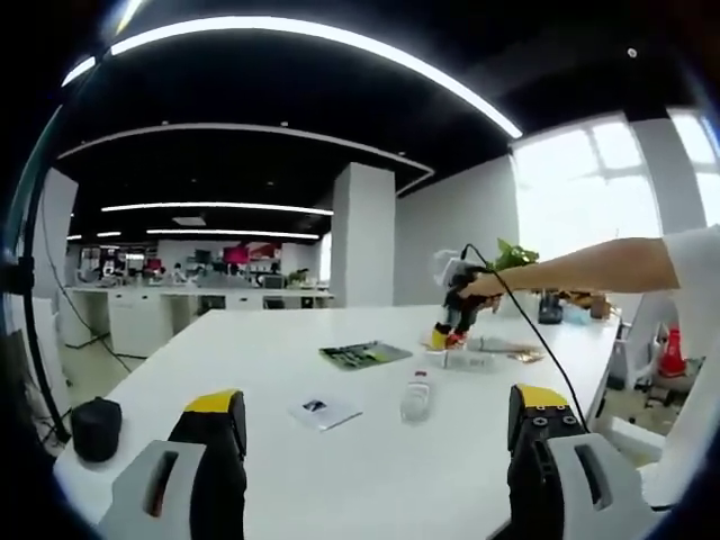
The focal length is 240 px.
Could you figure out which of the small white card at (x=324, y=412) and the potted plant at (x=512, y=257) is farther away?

Farther: the potted plant

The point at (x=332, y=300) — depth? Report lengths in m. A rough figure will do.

It's 3.33 m away.

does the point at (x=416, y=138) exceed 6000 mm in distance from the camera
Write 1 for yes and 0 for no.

0

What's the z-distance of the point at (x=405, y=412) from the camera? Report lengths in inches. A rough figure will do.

Around 9 in.

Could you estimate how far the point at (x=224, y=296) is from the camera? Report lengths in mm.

About 2091 mm from the camera.

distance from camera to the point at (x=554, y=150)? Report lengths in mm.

Looks like 1725 mm.

